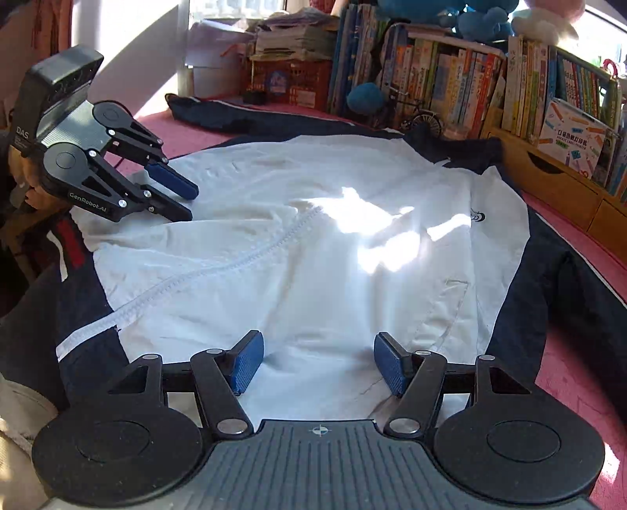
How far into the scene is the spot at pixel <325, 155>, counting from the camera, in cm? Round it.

approximately 36 centimetres

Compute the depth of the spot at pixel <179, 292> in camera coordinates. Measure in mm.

approximately 168 millimetres

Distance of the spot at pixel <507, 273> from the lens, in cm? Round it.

approximately 22 centimetres

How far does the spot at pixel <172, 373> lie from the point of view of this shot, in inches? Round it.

approximately 3 inches

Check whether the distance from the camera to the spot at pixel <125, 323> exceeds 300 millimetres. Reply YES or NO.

NO

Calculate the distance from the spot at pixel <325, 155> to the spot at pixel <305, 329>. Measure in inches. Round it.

approximately 11 inches

